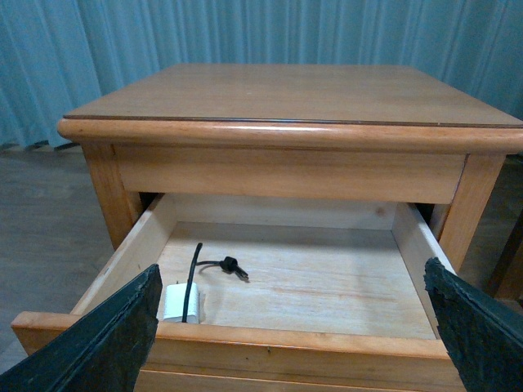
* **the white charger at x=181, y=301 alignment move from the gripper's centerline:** 9 centimetres to the left, 20 centimetres down
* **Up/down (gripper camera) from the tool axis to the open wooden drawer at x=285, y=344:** down
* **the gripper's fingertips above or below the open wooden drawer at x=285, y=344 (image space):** above
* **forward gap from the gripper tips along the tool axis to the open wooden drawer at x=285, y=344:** 6 centimetres
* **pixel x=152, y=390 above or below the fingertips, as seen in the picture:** below
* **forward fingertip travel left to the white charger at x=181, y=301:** 17 centimetres
